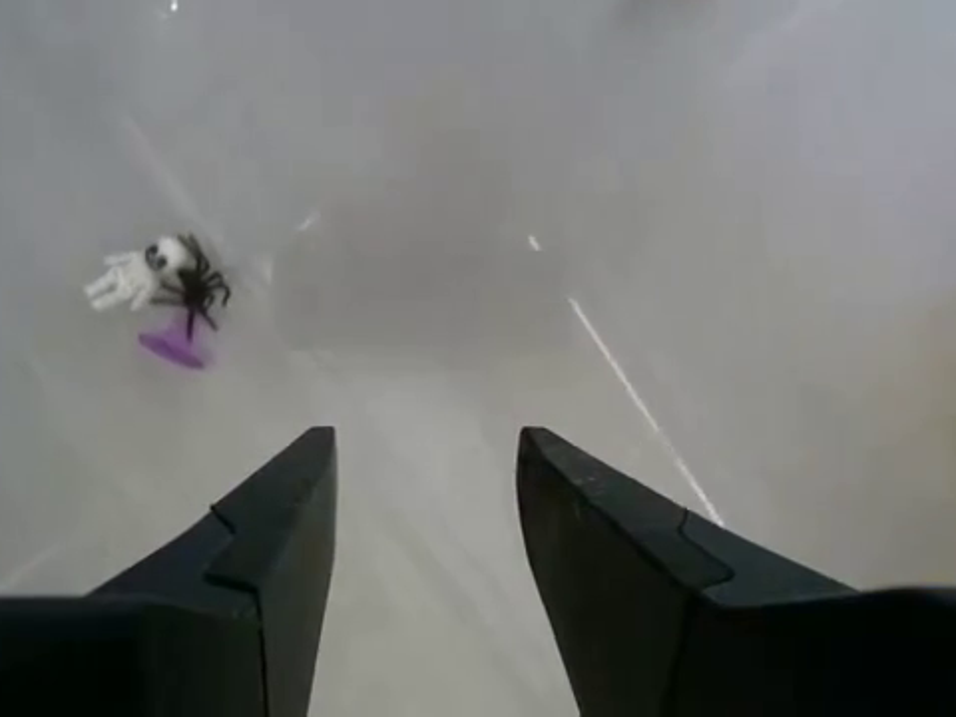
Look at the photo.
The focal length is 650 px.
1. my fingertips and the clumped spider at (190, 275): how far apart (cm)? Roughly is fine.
14 centimeters
